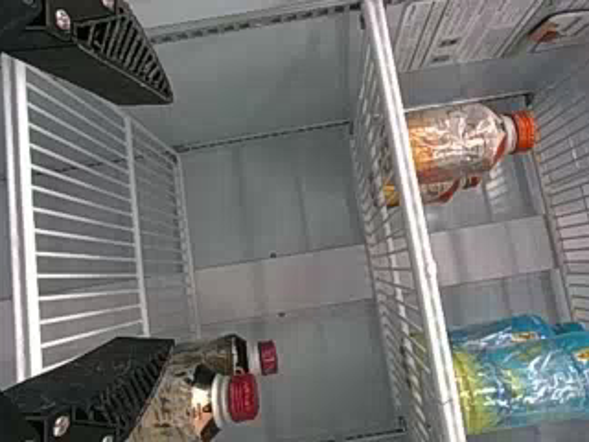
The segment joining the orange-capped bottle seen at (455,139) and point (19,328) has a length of 36.0 centimeters.
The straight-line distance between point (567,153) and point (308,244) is 40.8 centimeters.
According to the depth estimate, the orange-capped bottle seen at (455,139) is 33.1 centimeters from the camera.
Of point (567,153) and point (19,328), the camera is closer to point (19,328).
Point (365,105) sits 45.1 centimeters from the camera.
